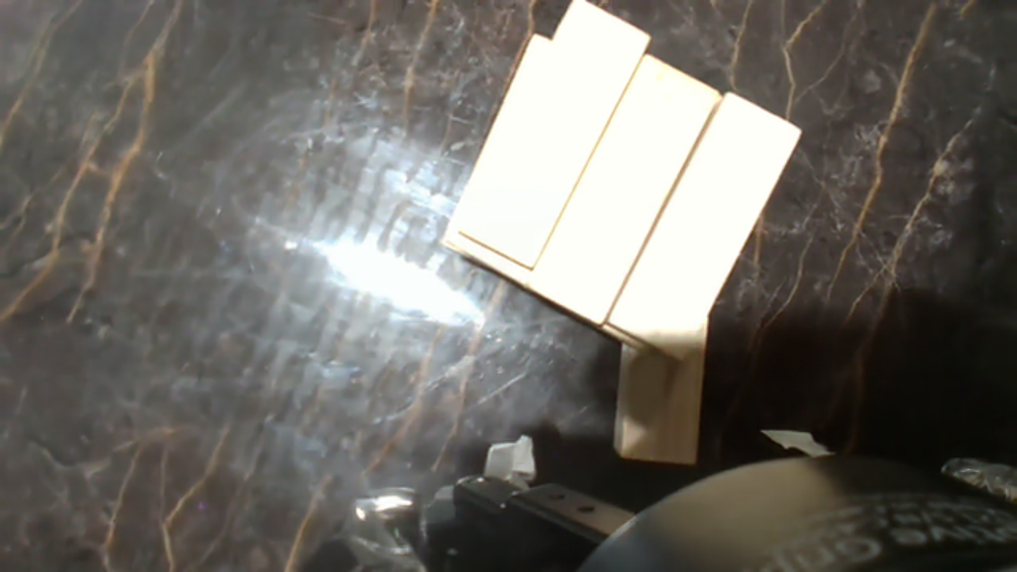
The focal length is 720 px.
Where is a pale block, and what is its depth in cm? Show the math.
Position in the image: (665, 108)
Edges: (563, 305), (683, 74)
Size in pixels = sqrt((683 - 563)**2 + (305 - 74)**2) = 260 px
Actual size ~ 7.6 cm
Depth = focal length * actual size / size in pixels = 720 * 7.6 / 260 = 21.0 cm
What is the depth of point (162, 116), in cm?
27.4
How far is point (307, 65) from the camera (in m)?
0.277
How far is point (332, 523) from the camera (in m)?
0.270
